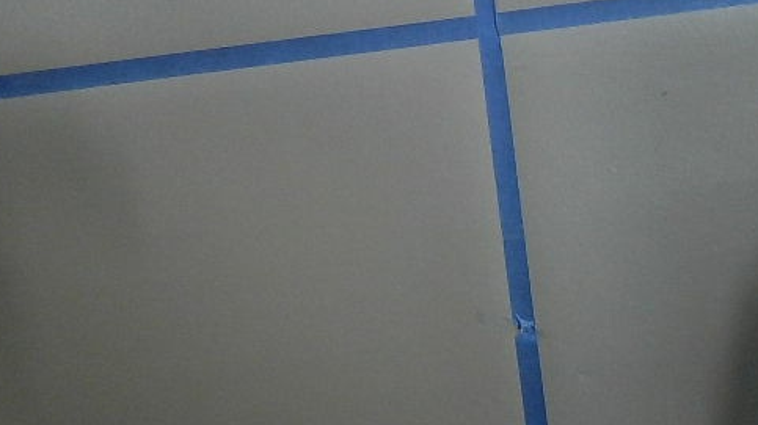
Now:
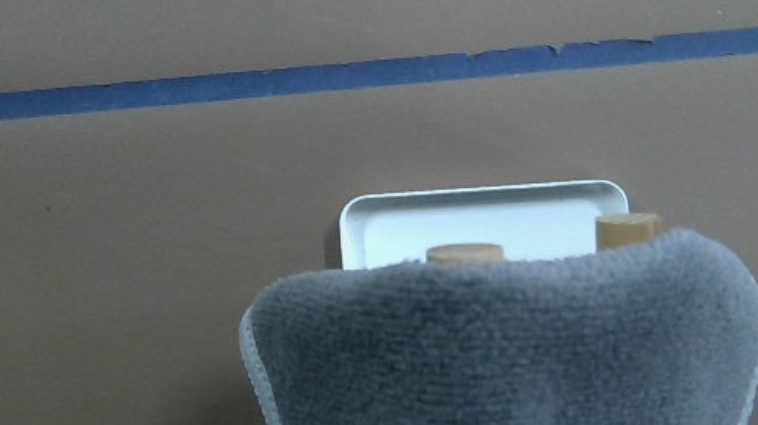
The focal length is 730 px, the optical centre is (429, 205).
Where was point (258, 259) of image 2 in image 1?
out of view
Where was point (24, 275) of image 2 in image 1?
[644, 150]
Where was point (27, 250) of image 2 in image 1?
[647, 128]
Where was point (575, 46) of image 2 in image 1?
out of view
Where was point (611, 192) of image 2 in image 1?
out of view
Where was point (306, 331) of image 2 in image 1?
out of view
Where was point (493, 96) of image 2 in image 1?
out of view
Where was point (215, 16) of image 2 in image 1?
out of view
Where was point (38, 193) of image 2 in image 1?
[657, 80]
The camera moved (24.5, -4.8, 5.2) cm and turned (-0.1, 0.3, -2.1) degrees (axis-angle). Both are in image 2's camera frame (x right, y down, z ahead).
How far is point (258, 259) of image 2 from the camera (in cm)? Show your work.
Same point in image 1: out of view, so can't triangulate
Estimated depth ≈ 27.3 cm
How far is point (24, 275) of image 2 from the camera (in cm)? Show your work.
Same point in image 1: (644, 150)
Lens distortion: small
With the camera's turn undone = (644, 150) rotated by (0.1, -0.3, 2.1) degrees = (642, 157)
Shift in x = 642 - 24 = 618 px
Pixels from centre = 642 - 429 = 213 px
Depth = (focal length · move right - pixels from centre · move ahead) / shift = (730 · 24.5 - 213 · 5.2) / 618 = (17885 - 1107.6) / 618 = 16777.4 / 618 = 27.1 cm
